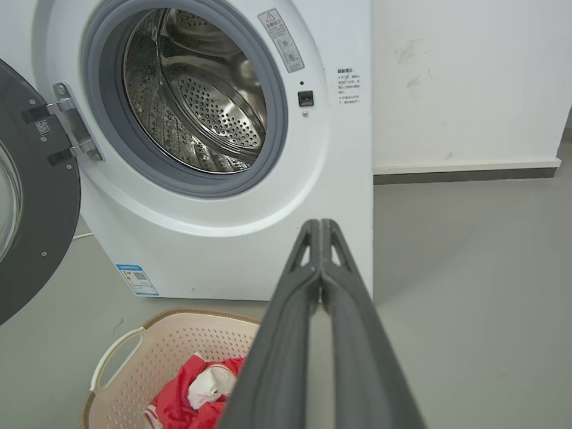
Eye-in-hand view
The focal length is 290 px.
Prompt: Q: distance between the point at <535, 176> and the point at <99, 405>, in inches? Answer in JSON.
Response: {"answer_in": 53.7}

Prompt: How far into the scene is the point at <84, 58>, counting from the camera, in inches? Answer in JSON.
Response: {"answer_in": 18.9}

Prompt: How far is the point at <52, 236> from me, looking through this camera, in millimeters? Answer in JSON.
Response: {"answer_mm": 528}

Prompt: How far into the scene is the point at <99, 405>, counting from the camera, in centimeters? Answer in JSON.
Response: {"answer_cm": 47.2}

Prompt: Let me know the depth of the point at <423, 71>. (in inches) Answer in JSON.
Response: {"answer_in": 34.5}

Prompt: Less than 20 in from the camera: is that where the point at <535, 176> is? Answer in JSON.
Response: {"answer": false}

